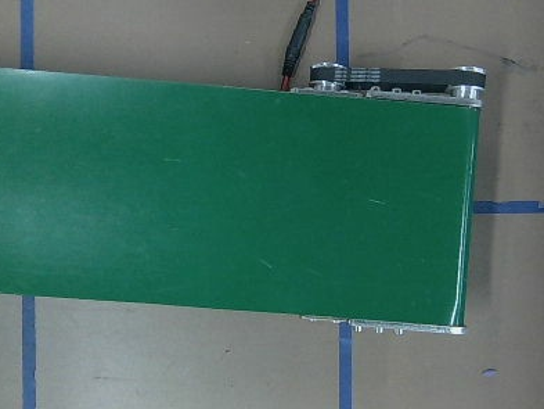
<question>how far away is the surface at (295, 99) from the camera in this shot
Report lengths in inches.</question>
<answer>around 17.2 in</answer>
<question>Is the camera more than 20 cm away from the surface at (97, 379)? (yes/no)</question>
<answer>yes</answer>
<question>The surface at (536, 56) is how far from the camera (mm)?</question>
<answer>around 500 mm</answer>
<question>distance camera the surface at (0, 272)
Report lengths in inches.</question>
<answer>around 17.5 in</answer>
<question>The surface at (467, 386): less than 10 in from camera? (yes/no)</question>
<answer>no</answer>
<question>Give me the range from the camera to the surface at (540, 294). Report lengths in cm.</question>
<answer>around 49.5 cm</answer>
